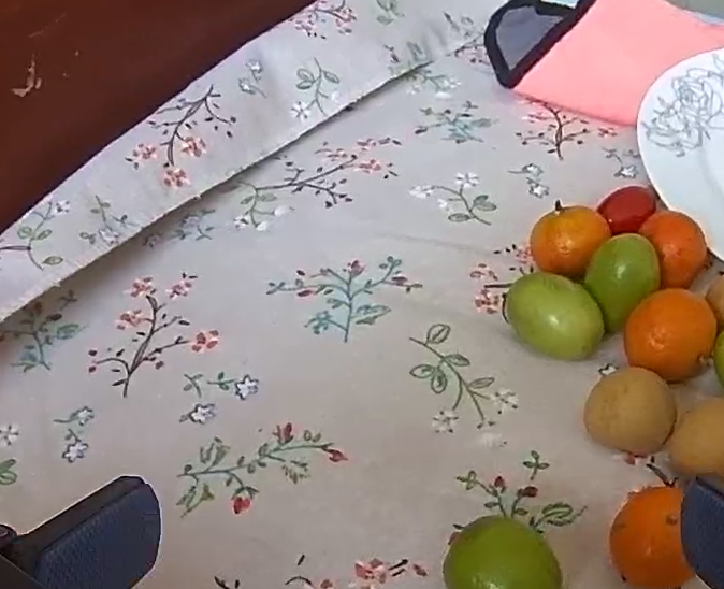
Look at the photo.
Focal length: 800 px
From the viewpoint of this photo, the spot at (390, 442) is 26.0cm away.
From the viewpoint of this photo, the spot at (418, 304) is 30.2cm away.
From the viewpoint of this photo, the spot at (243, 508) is 24.3cm away.
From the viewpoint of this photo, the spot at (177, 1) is 35.3cm away.
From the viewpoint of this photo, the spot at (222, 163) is 35.5cm away.
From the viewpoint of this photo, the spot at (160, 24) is 34.9cm away.
